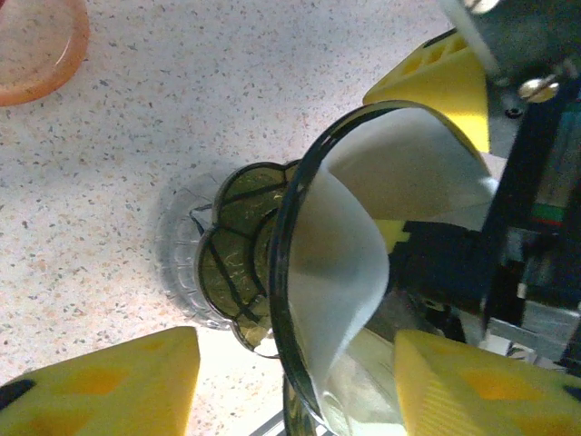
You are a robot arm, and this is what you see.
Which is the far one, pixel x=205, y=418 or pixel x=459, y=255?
Pixel x=205, y=418.
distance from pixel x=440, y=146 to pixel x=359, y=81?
23 cm.
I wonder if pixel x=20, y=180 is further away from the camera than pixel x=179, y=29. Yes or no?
No.
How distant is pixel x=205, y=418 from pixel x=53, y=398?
22 cm.
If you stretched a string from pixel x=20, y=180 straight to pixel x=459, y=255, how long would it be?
23 cm.
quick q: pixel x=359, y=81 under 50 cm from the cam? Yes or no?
Yes.
